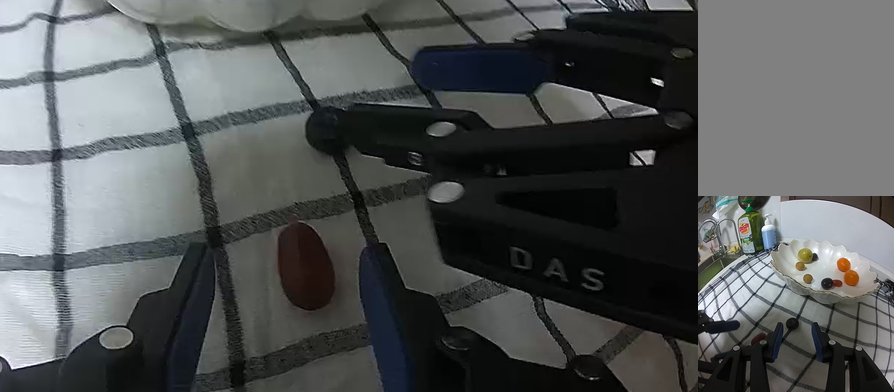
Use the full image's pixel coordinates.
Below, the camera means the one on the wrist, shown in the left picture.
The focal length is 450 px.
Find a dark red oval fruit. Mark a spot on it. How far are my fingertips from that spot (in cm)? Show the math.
Where the fingertips would meet: pixel (285, 258), depth ≈ 13.1 cm
Dark red oval fruit: pixel (304, 267), depth ≈ 14.7 cm
Ahead = object depth - fingertip depth = 14.7 - 13.1 = 1.6 cm
Right of the fingertips ≈ 0.7 cm
Down from the fingertips ≈ 0.8 cm
Straight-line distance = √(ahead² + right² + down²) = √(1.6² + 0.7² + 0.8²) = 1.9 cm
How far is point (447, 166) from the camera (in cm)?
10.5
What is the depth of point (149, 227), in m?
0.17
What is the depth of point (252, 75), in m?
0.22
